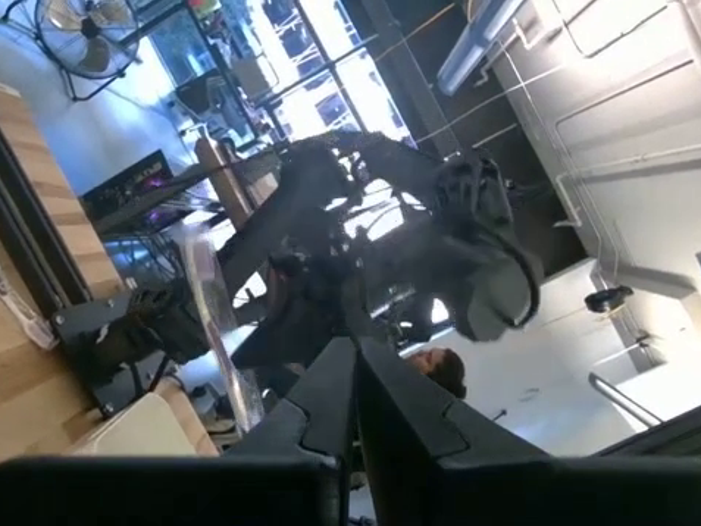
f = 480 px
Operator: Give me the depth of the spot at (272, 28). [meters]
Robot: 4.123
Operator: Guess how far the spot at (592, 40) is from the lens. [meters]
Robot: 3.221
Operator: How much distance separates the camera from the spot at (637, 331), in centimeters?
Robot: 438.6
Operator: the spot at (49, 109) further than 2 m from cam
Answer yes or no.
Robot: Yes.
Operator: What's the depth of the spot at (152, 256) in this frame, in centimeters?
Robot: 240.9
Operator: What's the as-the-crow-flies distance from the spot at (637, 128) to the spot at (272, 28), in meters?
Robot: 2.955
